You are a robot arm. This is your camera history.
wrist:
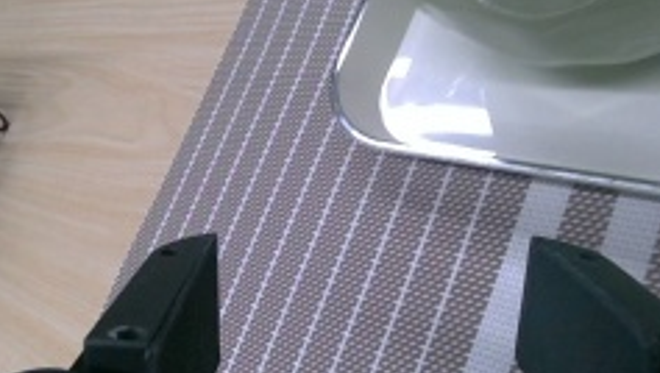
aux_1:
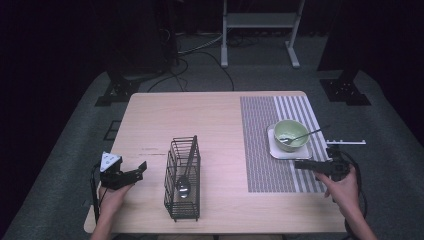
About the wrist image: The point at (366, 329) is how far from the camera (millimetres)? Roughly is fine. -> approx. 176 millimeters
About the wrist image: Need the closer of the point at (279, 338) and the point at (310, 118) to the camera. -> the point at (279, 338)
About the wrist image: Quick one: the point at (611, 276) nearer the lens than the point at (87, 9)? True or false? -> true
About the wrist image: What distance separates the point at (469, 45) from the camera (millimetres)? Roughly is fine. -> approx. 197 millimeters
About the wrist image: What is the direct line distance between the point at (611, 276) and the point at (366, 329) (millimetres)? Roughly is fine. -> approx. 100 millimeters
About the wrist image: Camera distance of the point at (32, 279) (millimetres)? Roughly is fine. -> approx. 281 millimeters
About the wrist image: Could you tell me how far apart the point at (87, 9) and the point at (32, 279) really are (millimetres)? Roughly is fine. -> approx. 175 millimeters
